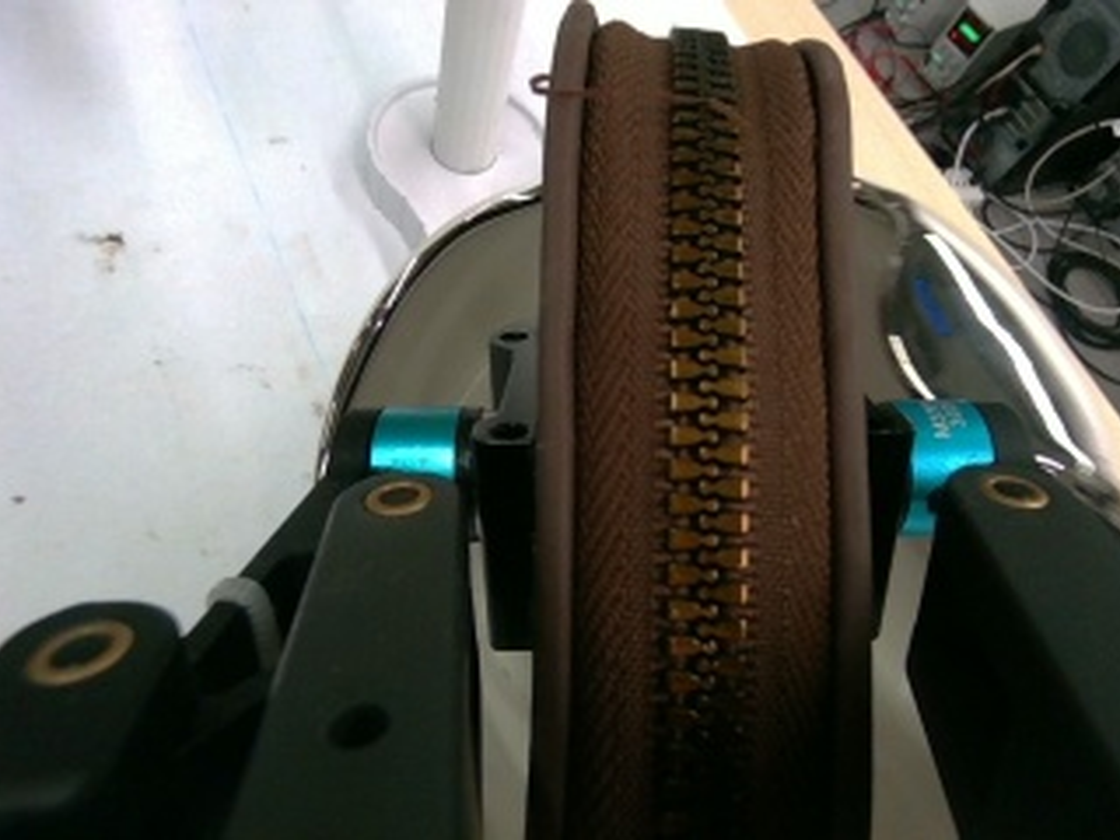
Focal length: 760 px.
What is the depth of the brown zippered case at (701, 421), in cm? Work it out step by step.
Physical size ~ 3.3 cm
Edge pixels: (540, 421), (862, 421)
Apparent size = 862 - 540 = 322 px
Depth = focal length * physical size / apparent size = 760 * 3.3 / 322 = 7.8 cm
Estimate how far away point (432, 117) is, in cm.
23.5
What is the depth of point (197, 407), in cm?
19.1
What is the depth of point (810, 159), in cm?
8.4
